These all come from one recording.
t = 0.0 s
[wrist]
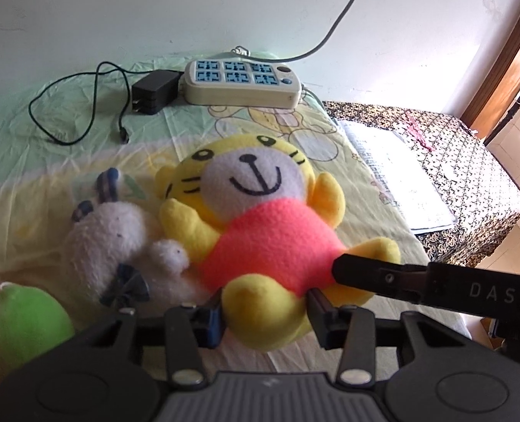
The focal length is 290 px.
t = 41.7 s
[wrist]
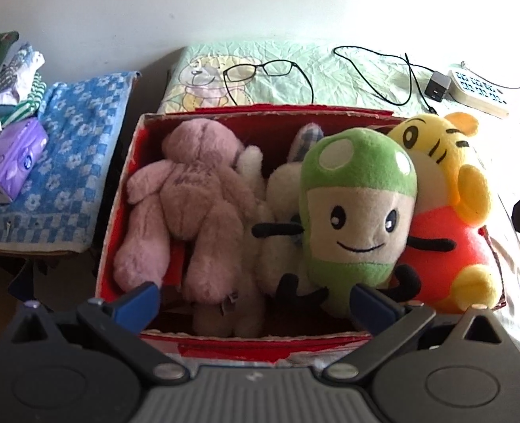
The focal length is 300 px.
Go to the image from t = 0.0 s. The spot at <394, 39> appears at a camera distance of 58.1 centimetres.
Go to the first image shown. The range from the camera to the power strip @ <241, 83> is 36.3 centimetres.
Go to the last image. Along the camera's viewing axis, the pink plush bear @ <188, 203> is 20.1 centimetres out.
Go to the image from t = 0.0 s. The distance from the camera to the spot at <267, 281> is 13.2 centimetres.
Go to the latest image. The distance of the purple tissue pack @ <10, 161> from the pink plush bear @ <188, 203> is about 38.8 centimetres.
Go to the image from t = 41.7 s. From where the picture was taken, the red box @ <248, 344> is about 15.1 centimetres away.
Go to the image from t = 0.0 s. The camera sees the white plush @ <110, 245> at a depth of 15.2 centimetres.
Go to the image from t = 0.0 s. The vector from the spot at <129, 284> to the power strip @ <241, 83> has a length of 30.4 centimetres.
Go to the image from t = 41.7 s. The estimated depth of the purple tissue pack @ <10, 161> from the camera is 34.4 centimetres.
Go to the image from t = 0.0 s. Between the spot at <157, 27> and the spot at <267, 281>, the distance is 49.0 centimetres.
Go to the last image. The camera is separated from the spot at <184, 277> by 21.4 centimetres.
